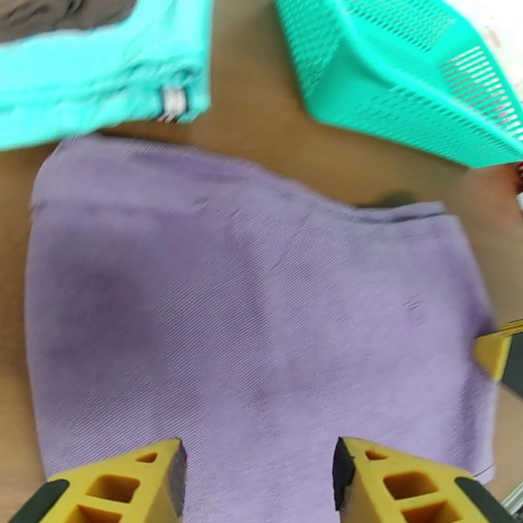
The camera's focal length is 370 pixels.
1. Can you tell me whether the gripper should move up or down in the image to get away from the dark brown garment near (37,15)?
down
2. So in this frame, is the dark brown garment near (37,15) off to the right or the left of the gripper?
left
3. From the wrist camera's view, toward which side should the teal garment near (37,89) be moved to get in line with the gripper?
right
4. Gripper should back off from the teal garment near (37,89). Down or up in the image?
down
5. Would moving the gripper ahead by 30 centimetres leave its fingertips short of the teal garment near (37,89)?
no
